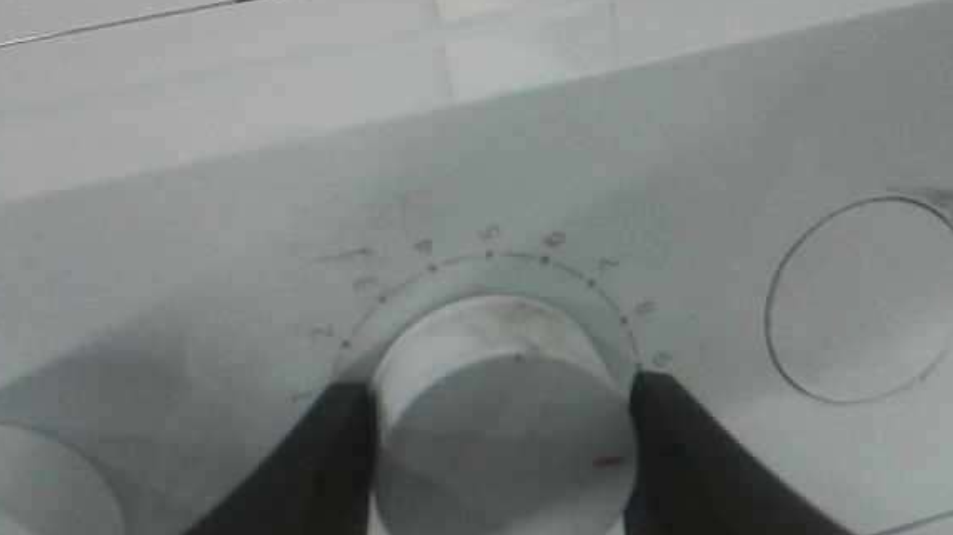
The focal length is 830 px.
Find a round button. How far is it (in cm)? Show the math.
Location: (870, 290)
Edge pixels: (821, 397), (912, 202)
Size in the image = sqrt((912 - 821)^2 + (397 - 202)^2) = 215 px
Real size ≈ 3.4 cm
Distance = focal length * real size / size in the image = 830 * 3.4 / 215 = 13.1 cm
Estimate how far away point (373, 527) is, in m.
0.130
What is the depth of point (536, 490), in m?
0.107
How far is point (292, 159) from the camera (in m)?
0.108
